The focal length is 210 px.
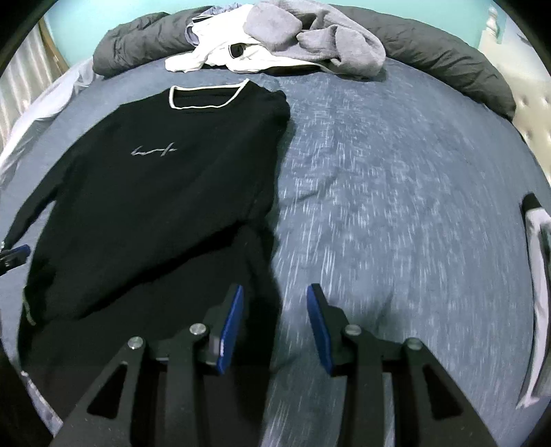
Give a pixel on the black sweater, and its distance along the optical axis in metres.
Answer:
(148, 179), 0.219 metres

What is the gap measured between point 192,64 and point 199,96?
0.743 ft

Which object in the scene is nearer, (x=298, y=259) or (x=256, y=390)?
(x=256, y=390)

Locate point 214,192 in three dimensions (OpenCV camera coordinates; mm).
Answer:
(-56, -40, 184)

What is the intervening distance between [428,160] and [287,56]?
37.2 centimetres

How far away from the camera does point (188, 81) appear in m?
0.361

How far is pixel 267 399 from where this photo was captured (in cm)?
13.6

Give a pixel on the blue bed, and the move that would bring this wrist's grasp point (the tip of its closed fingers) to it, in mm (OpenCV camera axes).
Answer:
(396,193), offset (138, -86, 83)

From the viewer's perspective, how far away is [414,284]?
169mm

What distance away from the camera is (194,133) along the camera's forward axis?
0.829ft

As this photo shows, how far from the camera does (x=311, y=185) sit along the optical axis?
0.717 ft

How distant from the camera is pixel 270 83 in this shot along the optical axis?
33.2cm

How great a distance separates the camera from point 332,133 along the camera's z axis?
25.4cm

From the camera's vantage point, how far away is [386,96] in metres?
0.317

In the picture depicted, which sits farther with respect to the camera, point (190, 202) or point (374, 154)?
point (374, 154)

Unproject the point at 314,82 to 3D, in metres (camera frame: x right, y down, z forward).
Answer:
(0.078, -0.304, 0.333)

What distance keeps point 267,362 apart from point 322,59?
521mm

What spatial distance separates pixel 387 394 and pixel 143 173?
358 mm

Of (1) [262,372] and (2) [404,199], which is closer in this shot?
(1) [262,372]
